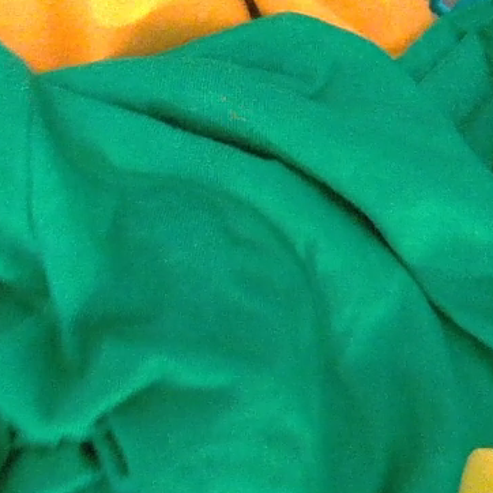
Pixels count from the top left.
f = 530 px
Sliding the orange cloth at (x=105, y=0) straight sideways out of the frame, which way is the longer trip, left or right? right
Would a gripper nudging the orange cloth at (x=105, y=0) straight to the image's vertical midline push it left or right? right
